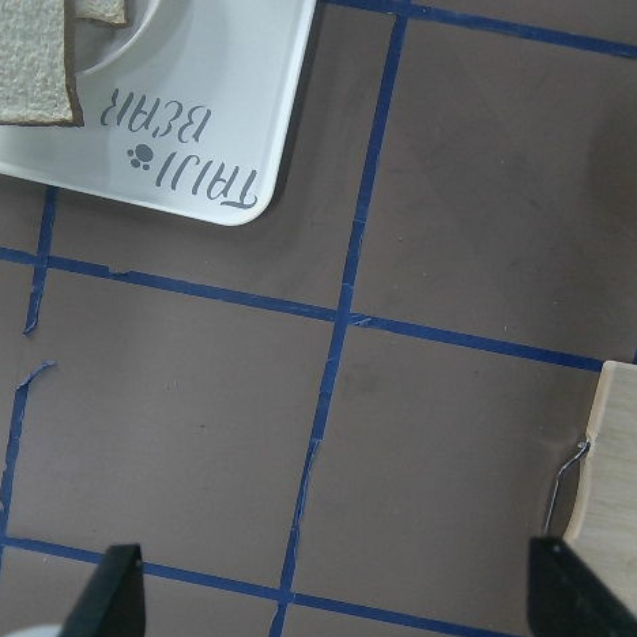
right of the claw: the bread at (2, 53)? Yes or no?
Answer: no
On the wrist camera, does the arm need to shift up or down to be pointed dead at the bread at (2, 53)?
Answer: up
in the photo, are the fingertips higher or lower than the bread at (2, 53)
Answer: lower
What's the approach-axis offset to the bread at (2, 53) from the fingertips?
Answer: ~0.286 m
